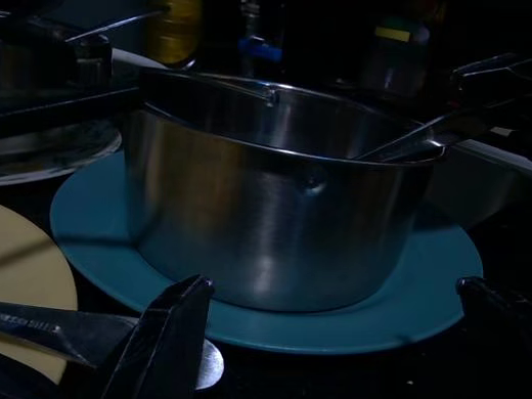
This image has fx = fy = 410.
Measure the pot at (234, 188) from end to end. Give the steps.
Physical size: about 12.8 cm
Edge pixels: (126, 163), (408, 229)
Size in pixels = sqrt((408 - 126)^2 + (229 - 163)^2) = 290 px
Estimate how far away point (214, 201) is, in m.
0.158
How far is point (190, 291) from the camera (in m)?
0.093
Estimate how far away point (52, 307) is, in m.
0.140
